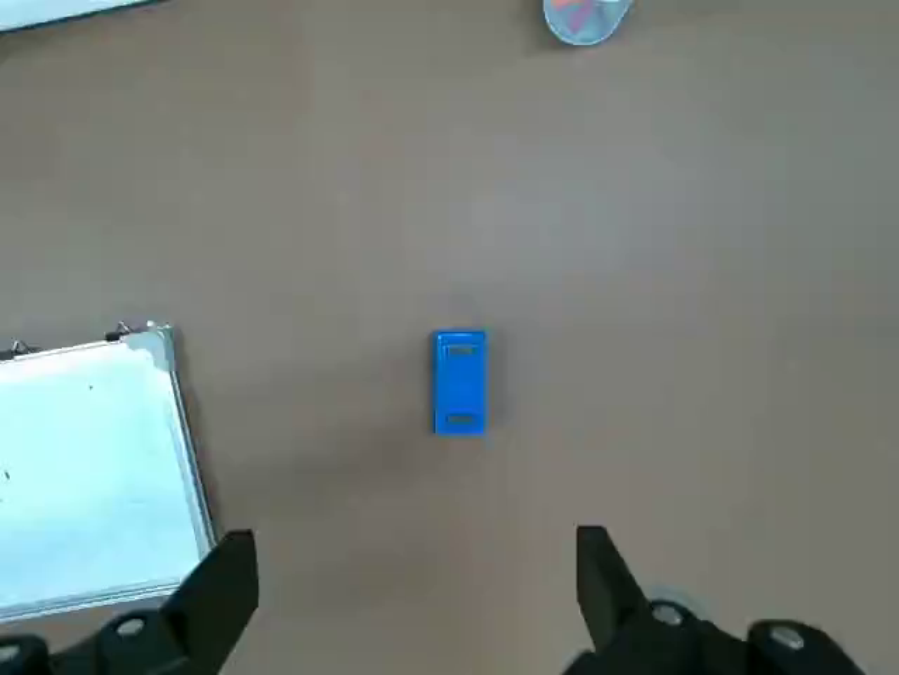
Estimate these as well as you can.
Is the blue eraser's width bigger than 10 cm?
no

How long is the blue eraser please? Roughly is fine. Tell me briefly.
11 cm, roughly.

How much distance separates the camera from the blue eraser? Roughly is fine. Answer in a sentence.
It's roughly 56 cm from the lens.

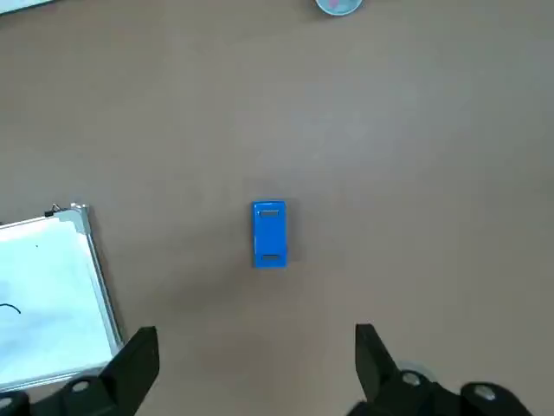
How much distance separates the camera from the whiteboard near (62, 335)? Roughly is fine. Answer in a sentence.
It's roughly 59 cm from the lens.

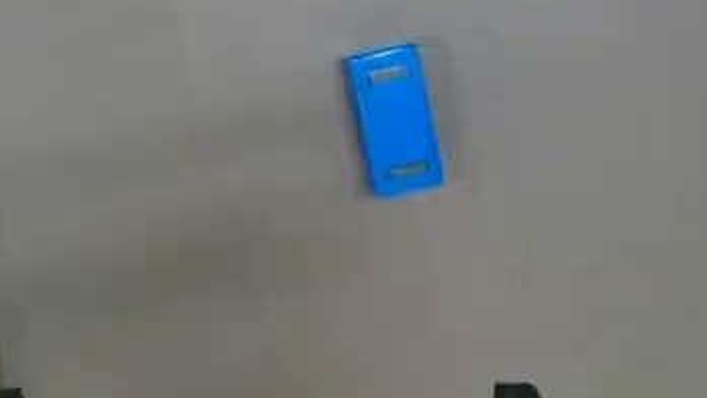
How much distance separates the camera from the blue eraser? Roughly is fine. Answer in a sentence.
It's roughly 58 cm from the lens.

